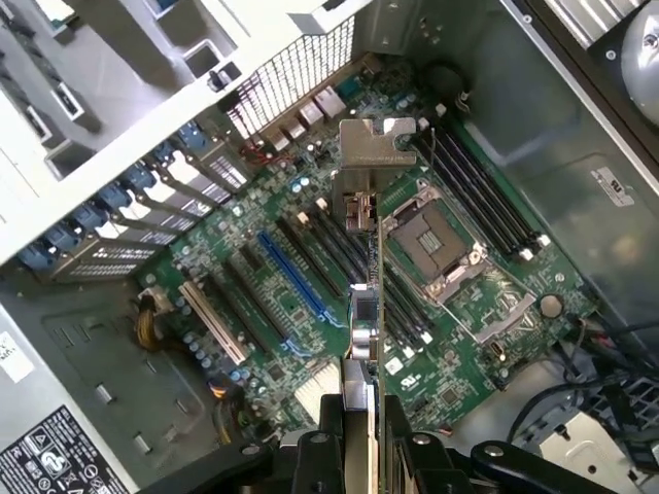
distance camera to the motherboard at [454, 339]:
14.2 in
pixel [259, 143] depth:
13.7 in
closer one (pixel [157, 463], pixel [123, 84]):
Pixel [157, 463]
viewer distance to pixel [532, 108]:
10.7 in
